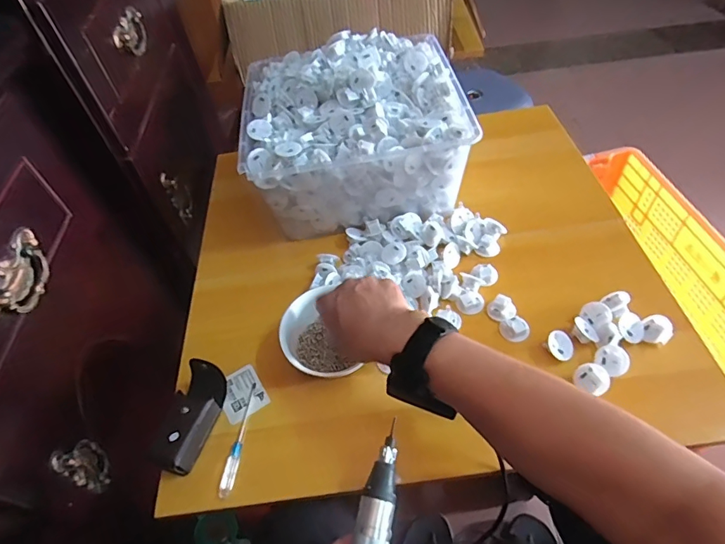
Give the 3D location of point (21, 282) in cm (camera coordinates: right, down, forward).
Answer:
(-28.7, 0.9, 38.6)

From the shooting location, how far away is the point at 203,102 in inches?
31.62

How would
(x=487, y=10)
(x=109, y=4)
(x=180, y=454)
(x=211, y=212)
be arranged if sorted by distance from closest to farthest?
1. (x=180, y=454)
2. (x=109, y=4)
3. (x=211, y=212)
4. (x=487, y=10)

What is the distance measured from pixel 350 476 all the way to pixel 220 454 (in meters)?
0.142

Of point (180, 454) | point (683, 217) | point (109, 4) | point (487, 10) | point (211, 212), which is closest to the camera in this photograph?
point (180, 454)

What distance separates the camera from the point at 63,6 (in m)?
0.441

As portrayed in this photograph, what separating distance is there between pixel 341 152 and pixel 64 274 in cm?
33.4

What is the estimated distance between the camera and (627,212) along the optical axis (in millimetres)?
1015

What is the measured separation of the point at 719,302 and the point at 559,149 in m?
0.437

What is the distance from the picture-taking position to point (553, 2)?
2093 mm

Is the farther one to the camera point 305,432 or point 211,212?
point 211,212

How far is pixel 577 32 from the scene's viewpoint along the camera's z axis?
2.100 meters

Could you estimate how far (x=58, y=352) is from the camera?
458mm

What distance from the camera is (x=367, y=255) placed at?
2.001 ft

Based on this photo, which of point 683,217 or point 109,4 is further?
point 683,217

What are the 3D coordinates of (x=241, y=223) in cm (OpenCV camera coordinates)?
(-18.4, -7.4, 69.8)

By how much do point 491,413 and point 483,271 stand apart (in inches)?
10.54

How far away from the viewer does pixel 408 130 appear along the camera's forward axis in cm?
58.0

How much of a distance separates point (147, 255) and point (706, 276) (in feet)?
3.141

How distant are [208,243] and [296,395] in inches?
11.23

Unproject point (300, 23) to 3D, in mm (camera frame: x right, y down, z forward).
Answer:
(-109, -433, 800)

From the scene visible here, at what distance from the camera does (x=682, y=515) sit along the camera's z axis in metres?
0.257

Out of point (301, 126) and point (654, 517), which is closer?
point (654, 517)
